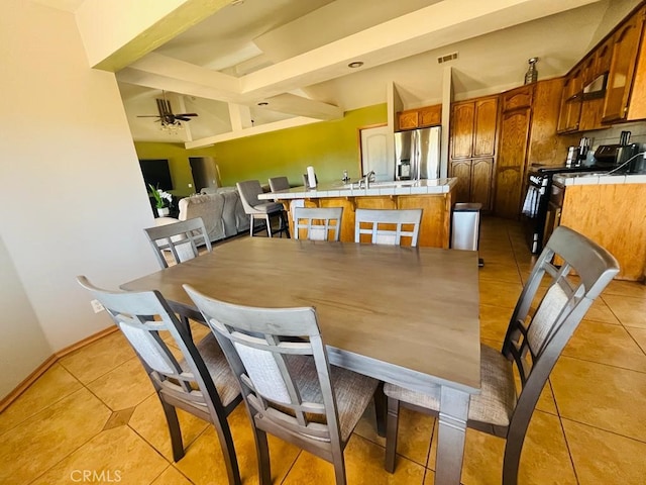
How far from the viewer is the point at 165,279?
1.46 m

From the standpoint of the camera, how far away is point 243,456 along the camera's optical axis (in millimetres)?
1229

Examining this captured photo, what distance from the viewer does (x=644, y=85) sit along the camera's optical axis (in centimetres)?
209

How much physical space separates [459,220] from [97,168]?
10.7 ft

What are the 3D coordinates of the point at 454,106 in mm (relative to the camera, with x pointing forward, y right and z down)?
(4883, 2406, -2479)

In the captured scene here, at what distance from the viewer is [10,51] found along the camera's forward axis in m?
1.75

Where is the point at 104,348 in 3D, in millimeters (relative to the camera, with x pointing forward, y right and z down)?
(2133, -1743, 841)

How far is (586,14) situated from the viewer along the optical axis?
319 centimetres

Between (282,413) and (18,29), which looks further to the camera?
(18,29)

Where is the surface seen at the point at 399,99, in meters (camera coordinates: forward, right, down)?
(5.24, 1.49, -2.80)

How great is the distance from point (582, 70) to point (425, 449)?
4.48 metres

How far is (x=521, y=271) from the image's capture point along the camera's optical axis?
9.04ft

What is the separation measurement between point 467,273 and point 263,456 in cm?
111

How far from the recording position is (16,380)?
5.69 feet

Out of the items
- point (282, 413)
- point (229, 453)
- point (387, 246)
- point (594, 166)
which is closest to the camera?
point (282, 413)

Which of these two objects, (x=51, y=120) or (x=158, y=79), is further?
(x=158, y=79)

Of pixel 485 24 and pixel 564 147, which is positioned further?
pixel 564 147

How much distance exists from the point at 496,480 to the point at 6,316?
2849 millimetres

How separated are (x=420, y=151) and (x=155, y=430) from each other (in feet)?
16.7

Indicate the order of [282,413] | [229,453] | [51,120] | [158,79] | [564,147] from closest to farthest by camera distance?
[282,413]
[229,453]
[51,120]
[158,79]
[564,147]

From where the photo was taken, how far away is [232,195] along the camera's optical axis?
482cm

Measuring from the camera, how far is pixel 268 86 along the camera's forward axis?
301 cm

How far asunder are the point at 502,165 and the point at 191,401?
5.48 metres
